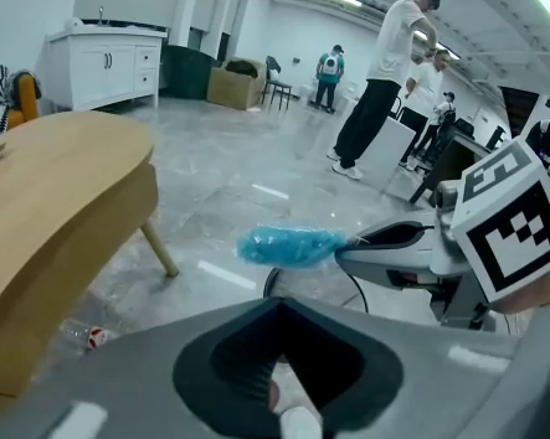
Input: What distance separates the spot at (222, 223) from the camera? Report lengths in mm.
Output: Around 796 millimetres.
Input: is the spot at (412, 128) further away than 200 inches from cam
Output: No.
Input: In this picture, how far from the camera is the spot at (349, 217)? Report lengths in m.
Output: Around 1.083 metres.
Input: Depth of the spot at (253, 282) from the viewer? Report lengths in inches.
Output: Around 25.4 inches.
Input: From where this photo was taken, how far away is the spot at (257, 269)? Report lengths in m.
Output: Around 0.683 metres.
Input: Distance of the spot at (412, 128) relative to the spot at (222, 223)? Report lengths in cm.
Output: Around 262.6 centimetres.
